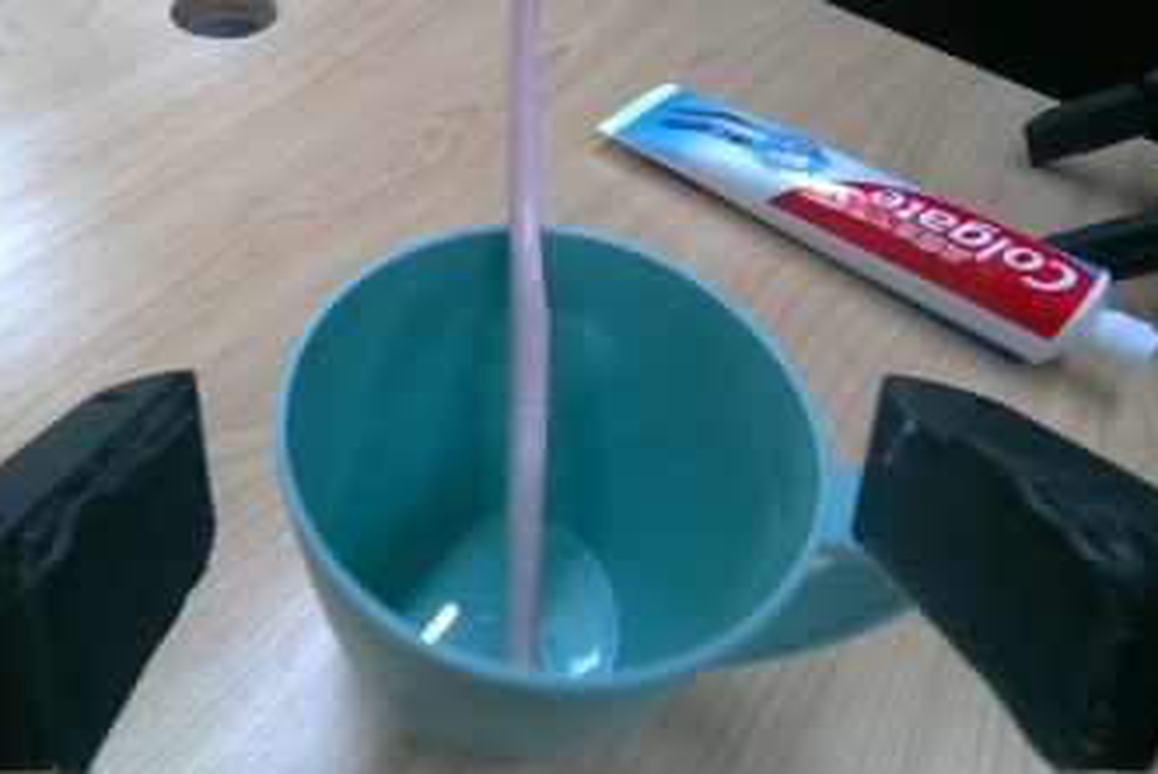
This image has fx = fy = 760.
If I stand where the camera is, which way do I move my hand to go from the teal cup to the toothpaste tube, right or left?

Right

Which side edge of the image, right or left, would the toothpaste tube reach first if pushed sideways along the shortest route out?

Right

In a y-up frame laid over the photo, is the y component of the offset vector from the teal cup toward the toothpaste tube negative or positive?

Positive

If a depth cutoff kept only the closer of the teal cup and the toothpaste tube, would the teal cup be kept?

Yes

